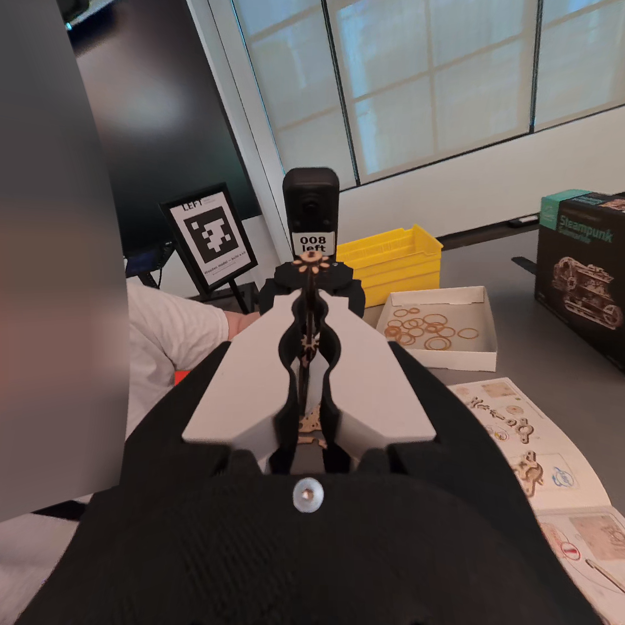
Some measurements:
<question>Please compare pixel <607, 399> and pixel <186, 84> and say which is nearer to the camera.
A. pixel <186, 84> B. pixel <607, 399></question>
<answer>B.</answer>
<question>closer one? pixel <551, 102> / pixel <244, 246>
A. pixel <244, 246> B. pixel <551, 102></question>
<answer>A.</answer>
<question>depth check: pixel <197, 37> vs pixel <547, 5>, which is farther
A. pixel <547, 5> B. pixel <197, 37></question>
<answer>A.</answer>
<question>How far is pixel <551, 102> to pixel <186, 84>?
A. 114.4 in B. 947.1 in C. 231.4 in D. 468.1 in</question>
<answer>A.</answer>
